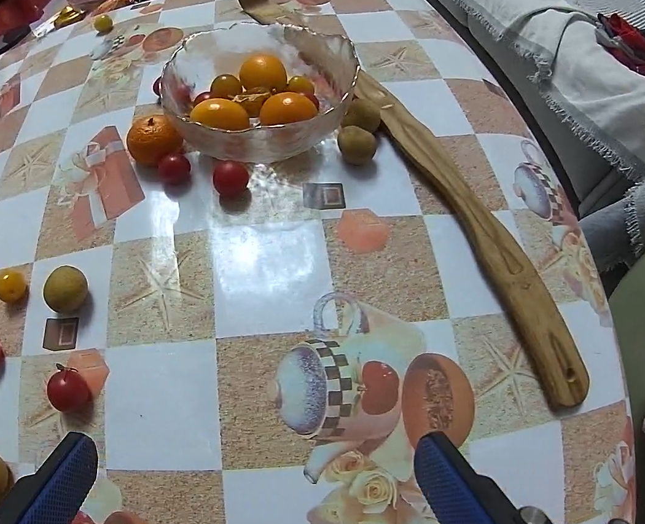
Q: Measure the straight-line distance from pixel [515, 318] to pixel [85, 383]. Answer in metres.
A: 0.235 m.
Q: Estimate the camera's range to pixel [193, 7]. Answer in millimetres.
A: 350 mm.
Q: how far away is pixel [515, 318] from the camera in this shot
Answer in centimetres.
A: 19.2 cm.
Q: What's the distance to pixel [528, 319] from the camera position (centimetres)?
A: 18.8 cm.
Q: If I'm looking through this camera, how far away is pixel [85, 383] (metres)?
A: 0.158 m.
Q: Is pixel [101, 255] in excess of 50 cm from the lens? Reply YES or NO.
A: NO.
